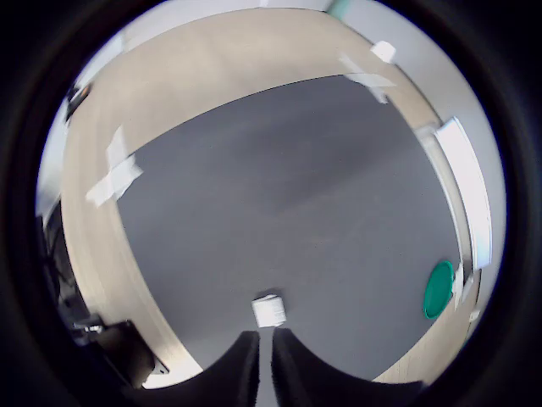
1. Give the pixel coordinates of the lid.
(439, 290)
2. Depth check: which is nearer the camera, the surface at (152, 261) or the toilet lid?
Not visible
